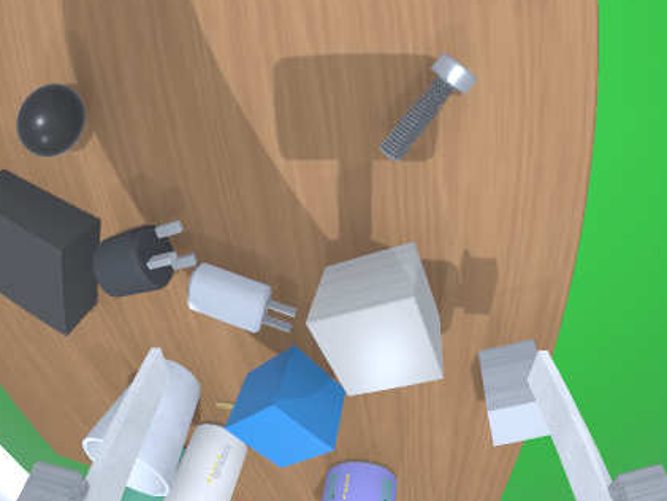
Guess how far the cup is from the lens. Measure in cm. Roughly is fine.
23
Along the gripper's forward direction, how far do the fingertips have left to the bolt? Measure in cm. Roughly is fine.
9
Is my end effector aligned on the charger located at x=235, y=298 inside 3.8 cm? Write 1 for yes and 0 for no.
0
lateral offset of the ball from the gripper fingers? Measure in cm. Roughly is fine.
left 15
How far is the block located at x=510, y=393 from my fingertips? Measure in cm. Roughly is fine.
14
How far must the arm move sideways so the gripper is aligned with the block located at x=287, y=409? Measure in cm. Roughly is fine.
left 4
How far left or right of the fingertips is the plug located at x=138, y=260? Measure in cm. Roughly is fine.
left 12
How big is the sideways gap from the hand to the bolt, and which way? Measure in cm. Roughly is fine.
right 3
